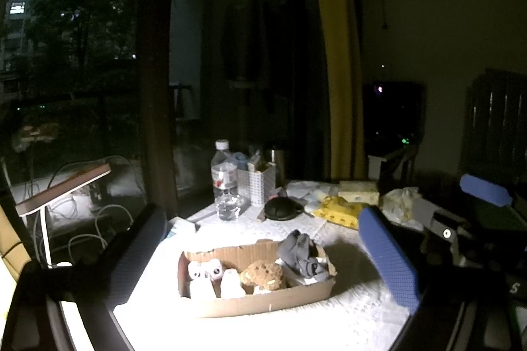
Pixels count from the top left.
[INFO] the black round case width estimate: 7.2 cm
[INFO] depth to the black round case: 63.6 cm
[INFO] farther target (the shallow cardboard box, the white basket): the white basket
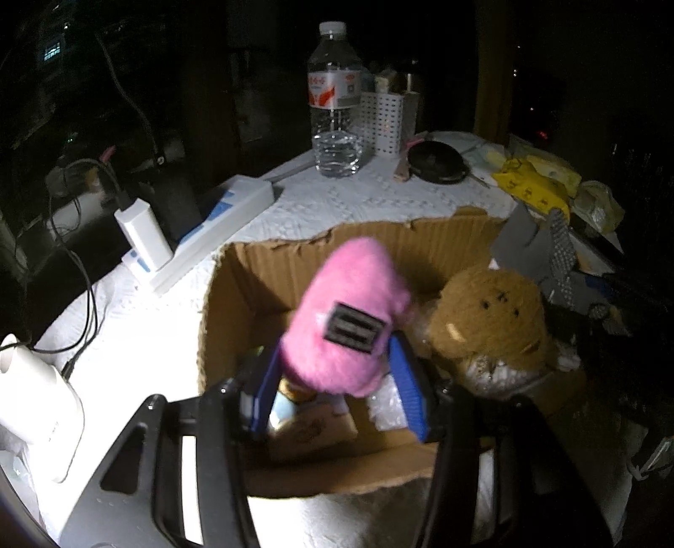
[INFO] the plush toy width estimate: 4.3 cm
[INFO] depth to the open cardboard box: 16.2 cm
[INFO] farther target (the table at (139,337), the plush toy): the table
